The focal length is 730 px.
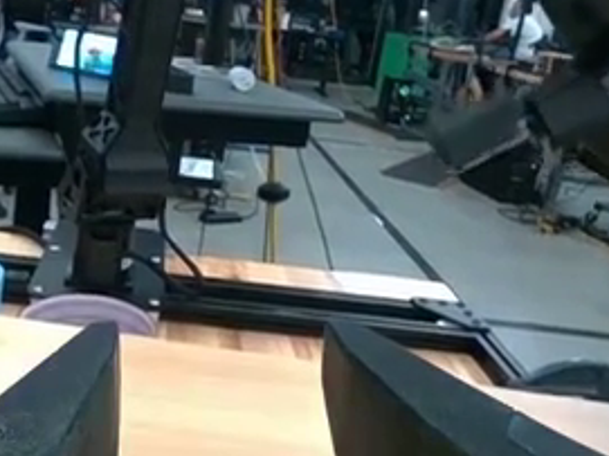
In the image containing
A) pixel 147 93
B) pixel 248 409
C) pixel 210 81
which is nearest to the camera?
pixel 248 409

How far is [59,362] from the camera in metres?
0.085

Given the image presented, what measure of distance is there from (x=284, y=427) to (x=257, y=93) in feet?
3.212

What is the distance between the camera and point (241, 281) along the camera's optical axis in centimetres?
78.5

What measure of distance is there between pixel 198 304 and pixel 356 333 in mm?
624

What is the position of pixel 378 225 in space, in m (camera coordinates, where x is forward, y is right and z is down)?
(3.717, 0.342, -0.012)

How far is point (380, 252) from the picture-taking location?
3314mm

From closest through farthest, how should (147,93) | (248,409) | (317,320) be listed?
(248,409) → (147,93) → (317,320)

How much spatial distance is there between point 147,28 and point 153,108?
2.86 inches

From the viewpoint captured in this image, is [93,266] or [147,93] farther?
[93,266]

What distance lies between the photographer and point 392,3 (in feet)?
17.099

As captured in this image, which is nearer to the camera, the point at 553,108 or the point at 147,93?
the point at 553,108

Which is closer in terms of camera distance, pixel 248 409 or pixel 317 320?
pixel 248 409

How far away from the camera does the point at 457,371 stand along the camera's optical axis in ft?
2.299

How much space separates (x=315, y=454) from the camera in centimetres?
28.8

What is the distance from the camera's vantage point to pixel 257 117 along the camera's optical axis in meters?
1.120

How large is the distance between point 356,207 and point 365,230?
0.379 metres

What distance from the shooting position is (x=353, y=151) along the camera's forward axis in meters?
5.069

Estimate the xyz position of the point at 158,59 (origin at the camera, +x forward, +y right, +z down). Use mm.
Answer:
(590, -121, -139)

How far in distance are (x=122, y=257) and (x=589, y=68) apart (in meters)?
0.485

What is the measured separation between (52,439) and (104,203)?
0.591 meters

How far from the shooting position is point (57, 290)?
25.96 inches

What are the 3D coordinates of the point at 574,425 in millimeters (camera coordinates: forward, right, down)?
(357, 118, 89)
